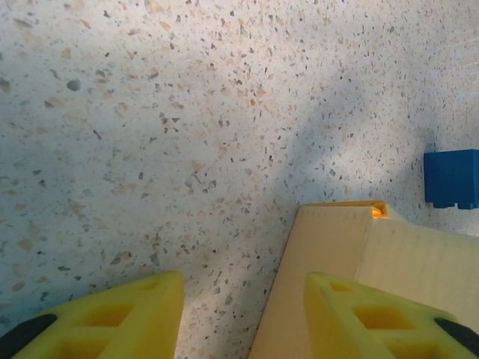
> How far past the fingertips, in the pointing direction, is the small blue block (metres)?
Approx. 0.123 m.
> Sideways, where's the small blue block compared to the fingertips (metres)?
Close to 0.152 m right.
